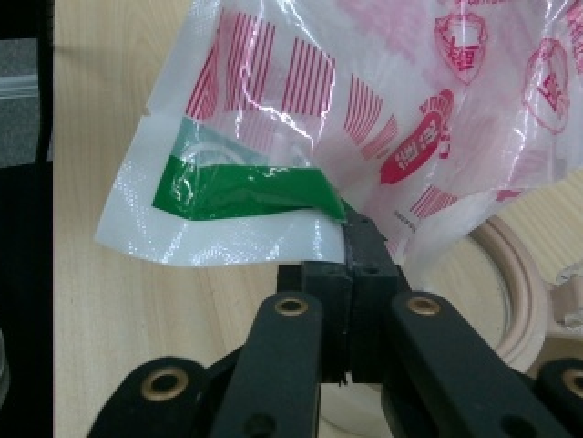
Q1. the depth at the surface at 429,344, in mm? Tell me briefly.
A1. Maybe 64 mm.

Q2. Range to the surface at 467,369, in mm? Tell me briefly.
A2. Close to 58 mm.

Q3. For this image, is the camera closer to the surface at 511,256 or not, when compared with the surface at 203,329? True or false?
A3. true

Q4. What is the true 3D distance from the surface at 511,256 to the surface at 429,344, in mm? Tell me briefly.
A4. Approximately 93 mm.

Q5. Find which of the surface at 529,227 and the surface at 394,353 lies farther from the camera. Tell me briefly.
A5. The farther one is the surface at 529,227.

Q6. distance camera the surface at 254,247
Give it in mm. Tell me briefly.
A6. Depth: 95 mm.

